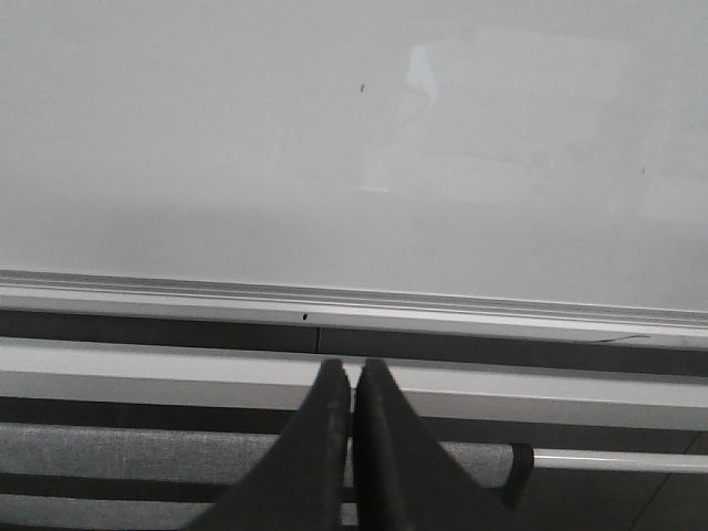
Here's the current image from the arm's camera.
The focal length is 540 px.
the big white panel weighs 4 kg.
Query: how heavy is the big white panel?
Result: 4 kg
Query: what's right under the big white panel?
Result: a silver metal rail
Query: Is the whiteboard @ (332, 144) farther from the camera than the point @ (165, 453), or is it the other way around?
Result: the point @ (165, 453)
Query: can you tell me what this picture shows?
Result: a close view of a glossy white panel with a metal rail along its bottom edge, a pale bar and a fuzzy grey roller-like thing below it, and dark gripper fingers in front.
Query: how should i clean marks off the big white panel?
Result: wipe gently with a soft cloth
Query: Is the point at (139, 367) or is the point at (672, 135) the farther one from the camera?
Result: the point at (139, 367)
